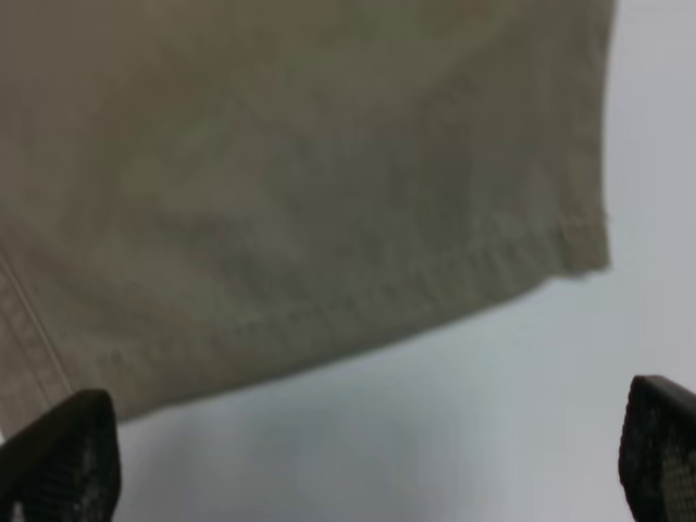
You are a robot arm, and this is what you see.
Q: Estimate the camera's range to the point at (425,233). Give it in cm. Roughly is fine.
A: 24 centimeters
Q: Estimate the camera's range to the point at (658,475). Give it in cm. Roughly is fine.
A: 11 centimeters
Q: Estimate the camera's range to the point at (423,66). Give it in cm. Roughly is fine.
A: 22 centimeters
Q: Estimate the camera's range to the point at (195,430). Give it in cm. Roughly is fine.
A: 25 centimeters
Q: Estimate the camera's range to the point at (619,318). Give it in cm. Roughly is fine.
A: 28 centimeters
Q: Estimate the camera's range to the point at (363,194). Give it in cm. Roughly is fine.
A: 23 centimeters
